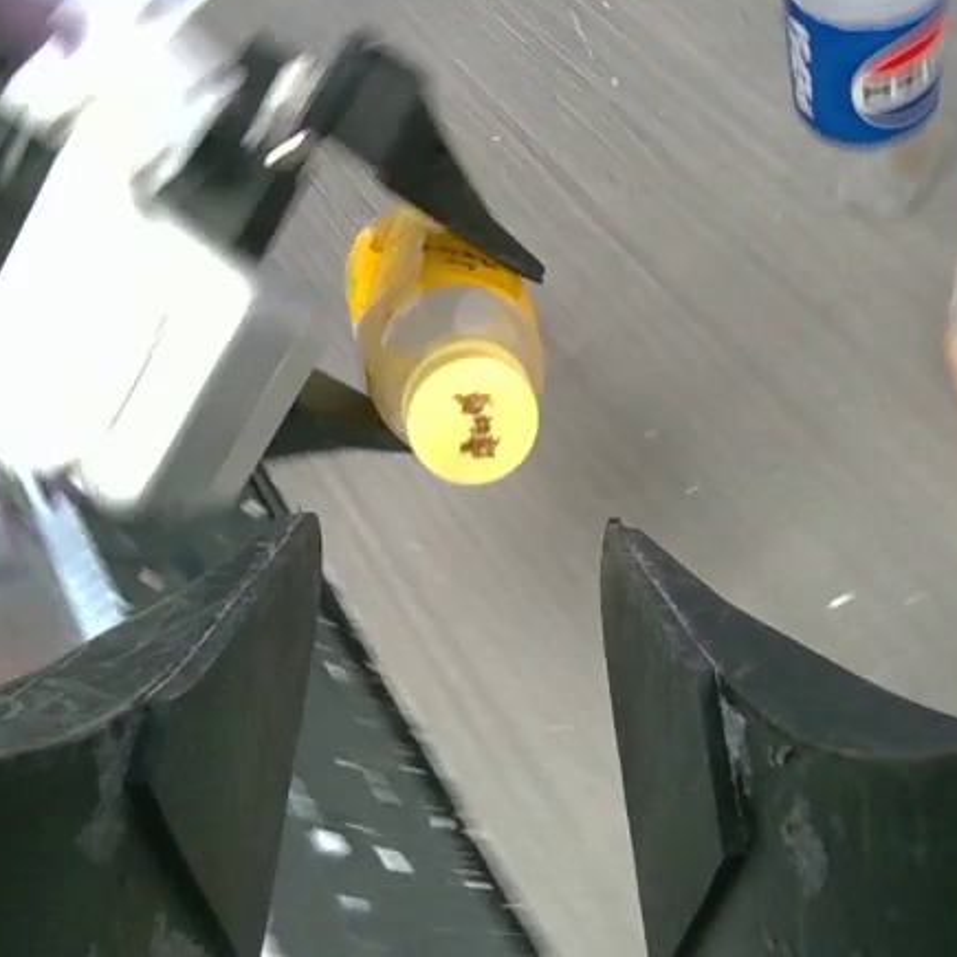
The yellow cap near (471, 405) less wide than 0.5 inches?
No.
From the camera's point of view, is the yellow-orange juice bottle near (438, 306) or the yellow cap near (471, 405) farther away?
The yellow-orange juice bottle is deeper.
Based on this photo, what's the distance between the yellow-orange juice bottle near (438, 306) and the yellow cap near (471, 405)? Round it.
About 4 centimetres.
